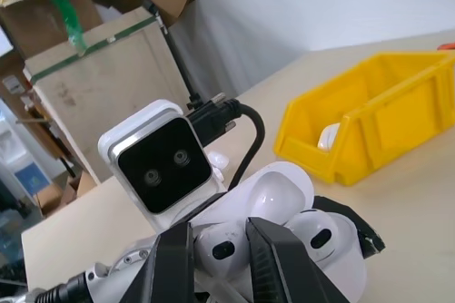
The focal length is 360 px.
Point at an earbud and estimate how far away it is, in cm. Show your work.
Location: (312, 227)
Opposite edges: (301, 212), (332, 252)
Apparent size = √((332 − 301)² + (252 − 212)²) = 51 px
Real size ≈ 1.7 cm
Distance from the camera = focal length × real size / apparent size = 360 × 1.7 / 51 = 12.0 cm
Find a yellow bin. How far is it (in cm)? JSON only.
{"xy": [391, 102], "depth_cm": 34.7}
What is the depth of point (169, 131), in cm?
17.1
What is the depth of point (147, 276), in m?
0.071
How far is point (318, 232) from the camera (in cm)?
11.9
